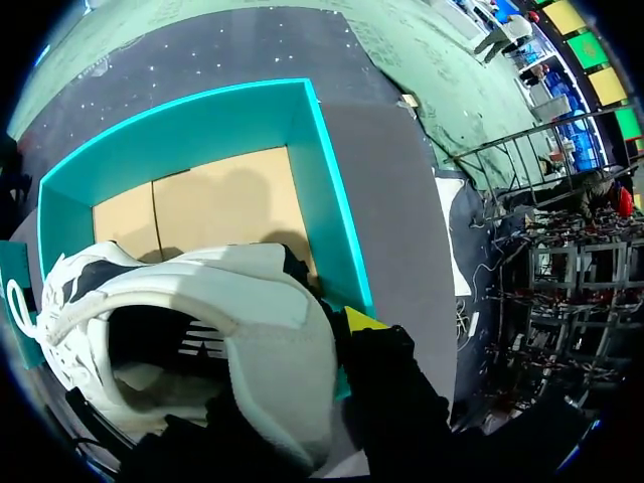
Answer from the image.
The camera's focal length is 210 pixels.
Prompt: What's the distance to point x=311, y=255 from the camera position (centimetres)?
Response: 29.2

Prompt: How far is point x=250, y=89 from me, looking through this camera (centimetres)?
Response: 15.1

Prompt: Please report the distance between the lens and point x=213, y=225. (Unit: centimetres)
Response: 25.5

Prompt: How far into the scene is point x=360, y=82, counting from the camera (centimetres)?
Response: 131.4

Prompt: Can you tell how far point x=403, y=100 is from the camera (centimetres)?
Response: 138.0

